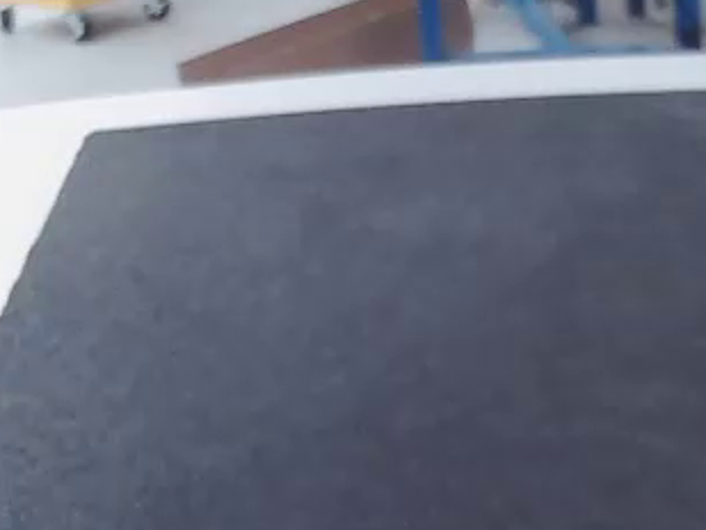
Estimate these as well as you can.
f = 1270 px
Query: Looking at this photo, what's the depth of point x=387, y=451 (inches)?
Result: 20.1 in
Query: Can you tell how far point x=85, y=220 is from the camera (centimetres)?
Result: 78.5 cm
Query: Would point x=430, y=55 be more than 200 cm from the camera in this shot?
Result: yes
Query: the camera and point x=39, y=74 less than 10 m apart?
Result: yes
